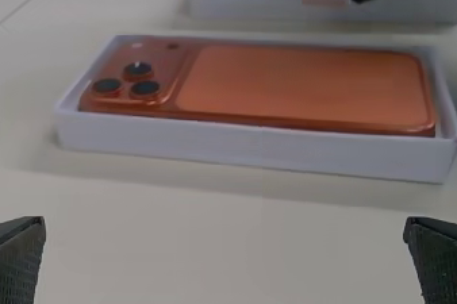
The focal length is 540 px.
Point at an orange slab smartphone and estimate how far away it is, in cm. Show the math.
Position in the image: (294, 100)
Opposite edges: (92, 74), (430, 95)
Size in the image = √((430 - 92)² + (95 - 74)²) = 339 px
Real size ≈ 16.0 cm
Depth = focal length × real size / size in the image = 540 × 16.0 / 339 = 25.5 cm
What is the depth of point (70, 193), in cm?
23.2
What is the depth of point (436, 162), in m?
0.21
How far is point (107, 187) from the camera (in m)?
0.23
